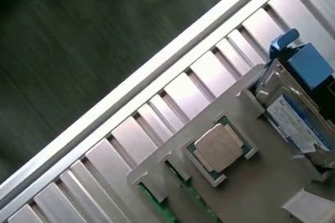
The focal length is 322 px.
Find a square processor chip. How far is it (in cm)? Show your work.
Location: (221, 148)
Edges: (201, 162), (236, 134)
Apparent size = sqrt((236 - 201)**2 + (162 - 134)**2) = 45 px
Physical size ~ 4.9 cm
Distance = focal length * physical size / apparent size = 322 * 4.9 / 45 = 35.1 cm
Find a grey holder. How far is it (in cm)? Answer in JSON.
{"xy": [273, 189], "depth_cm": 36.3}
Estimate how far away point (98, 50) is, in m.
1.228
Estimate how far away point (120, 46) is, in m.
1.228
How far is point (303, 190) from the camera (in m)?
0.362
